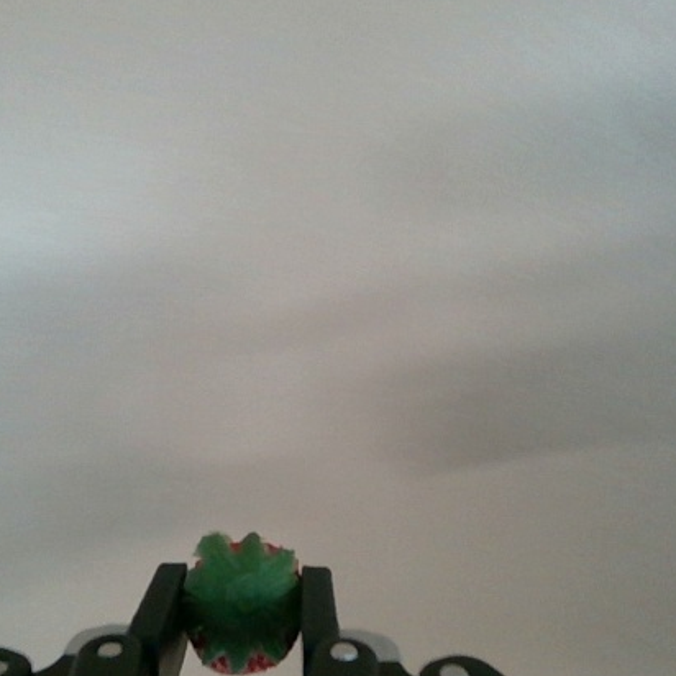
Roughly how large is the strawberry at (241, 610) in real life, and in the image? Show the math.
Actual span ≈ 2.9 cm
Edge pixels: (241, 540), (241, 673)
Apparent span = 673 − 540 = 133 px
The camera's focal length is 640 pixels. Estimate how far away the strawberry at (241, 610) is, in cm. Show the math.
Distance = focal length × actual span ÷ apparent span = 640 × 2.9 ÷ 133 = 14.0 cm
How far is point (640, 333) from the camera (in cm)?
23.8
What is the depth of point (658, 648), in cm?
28.0
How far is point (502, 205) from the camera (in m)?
0.23
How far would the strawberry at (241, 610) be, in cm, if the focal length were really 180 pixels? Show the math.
Distance = focal length × actual span ÷ apparent span = 180 × 2.9 ÷ 133 = 3.9 cm
